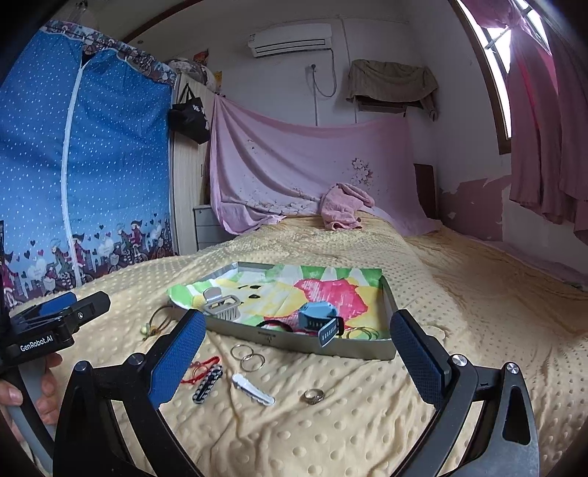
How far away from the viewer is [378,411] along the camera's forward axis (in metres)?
0.16

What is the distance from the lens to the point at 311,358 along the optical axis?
247 millimetres

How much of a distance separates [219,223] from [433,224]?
1.51 meters

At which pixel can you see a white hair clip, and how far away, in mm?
(254, 390), 196 mm

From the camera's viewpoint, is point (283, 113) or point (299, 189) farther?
point (283, 113)

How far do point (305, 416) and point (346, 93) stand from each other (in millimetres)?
2126

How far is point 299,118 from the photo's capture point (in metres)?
1.73

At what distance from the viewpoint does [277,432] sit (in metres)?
0.14

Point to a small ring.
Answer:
(313, 395)

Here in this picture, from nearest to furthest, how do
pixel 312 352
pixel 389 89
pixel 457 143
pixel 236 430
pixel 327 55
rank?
1. pixel 236 430
2. pixel 312 352
3. pixel 457 143
4. pixel 389 89
5. pixel 327 55

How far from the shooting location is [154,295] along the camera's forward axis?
0.37 meters

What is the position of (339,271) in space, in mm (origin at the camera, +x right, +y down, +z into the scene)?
(94, 52, 480)

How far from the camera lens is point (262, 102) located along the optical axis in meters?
1.73

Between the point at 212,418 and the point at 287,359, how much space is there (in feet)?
0.39

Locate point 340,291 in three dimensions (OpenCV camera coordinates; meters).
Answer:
(0.089, 0.088, 0.440)

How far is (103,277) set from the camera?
397 mm

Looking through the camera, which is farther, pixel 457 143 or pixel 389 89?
pixel 389 89

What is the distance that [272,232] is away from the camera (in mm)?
1134

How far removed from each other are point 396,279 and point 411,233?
0.99m
